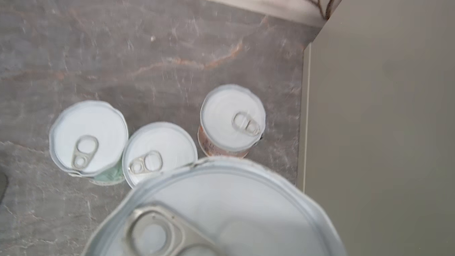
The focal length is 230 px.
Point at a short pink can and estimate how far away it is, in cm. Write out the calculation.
Position in the image: (233, 112)
Endpoints: (200, 119), (265, 122)
Span in the image = sqrt((265 - 200)**2 + (122 - 119)**2) = 65 px
Real span ~ 7.3 cm
Depth = focal length * real span / span in the image = 230 * 7.3 / 65 = 25.8 cm
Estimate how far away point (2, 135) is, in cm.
27.6
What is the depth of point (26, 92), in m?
0.295
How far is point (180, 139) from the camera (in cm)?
23.7
